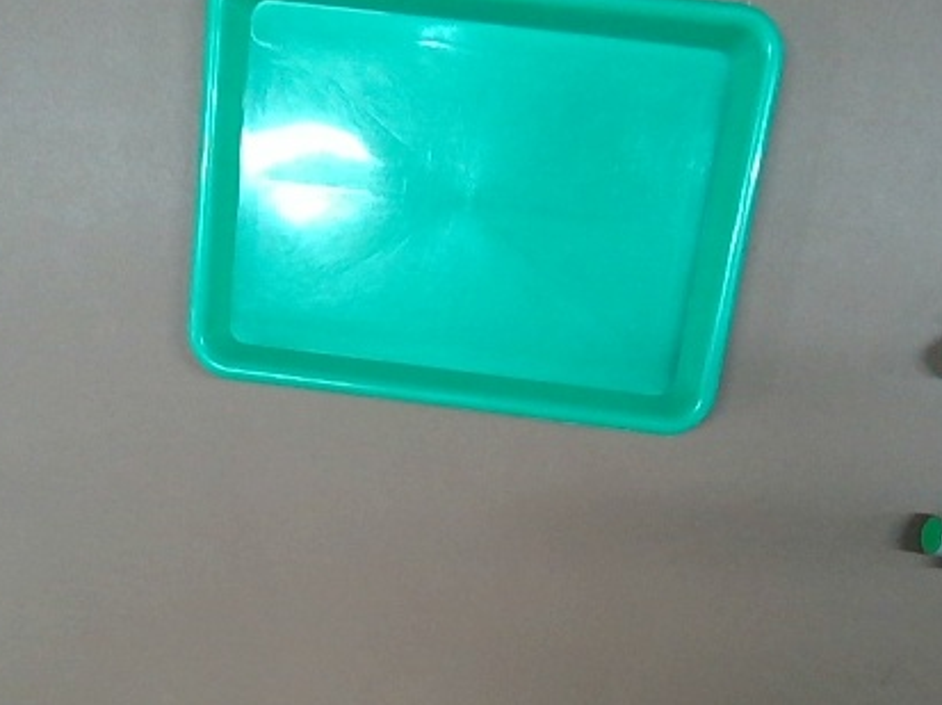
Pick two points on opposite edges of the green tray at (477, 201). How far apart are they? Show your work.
True size: about 33.4 cm
Opposite edges: (201, 160), (747, 223)
Size in pixels = sqrt((747 - 201)^2 + (223 - 160)^2) = 550 px
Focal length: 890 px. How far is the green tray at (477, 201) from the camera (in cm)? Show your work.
Distance from the camera = focal length * true size / size in pixels = 890 * 33.4 / 550 = 54.0 cm
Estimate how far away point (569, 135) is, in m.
0.54
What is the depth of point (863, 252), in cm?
55.1
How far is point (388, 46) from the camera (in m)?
0.54
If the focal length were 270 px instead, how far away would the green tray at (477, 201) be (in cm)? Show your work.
Distance from the camera = focal length * true size / size in pixels = 270 * 33.4 / 550 = 16.4 cm
